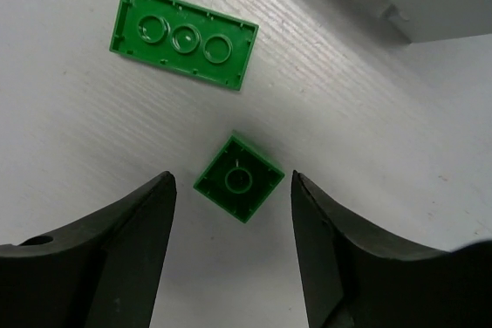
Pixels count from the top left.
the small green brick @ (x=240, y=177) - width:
3 centimetres.
